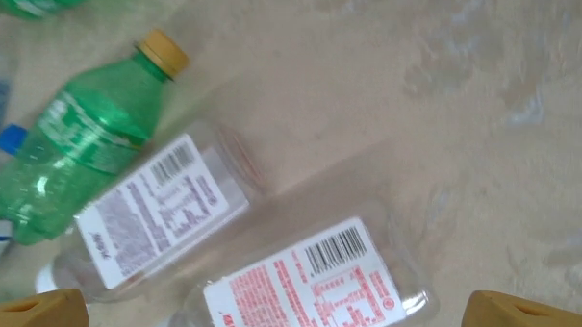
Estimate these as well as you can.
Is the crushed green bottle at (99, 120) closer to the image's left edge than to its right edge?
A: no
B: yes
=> B
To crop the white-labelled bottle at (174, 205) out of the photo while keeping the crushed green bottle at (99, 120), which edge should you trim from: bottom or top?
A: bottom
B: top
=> A
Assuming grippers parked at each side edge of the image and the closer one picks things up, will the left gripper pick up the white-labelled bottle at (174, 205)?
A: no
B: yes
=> B
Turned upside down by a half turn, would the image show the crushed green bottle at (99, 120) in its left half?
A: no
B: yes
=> A
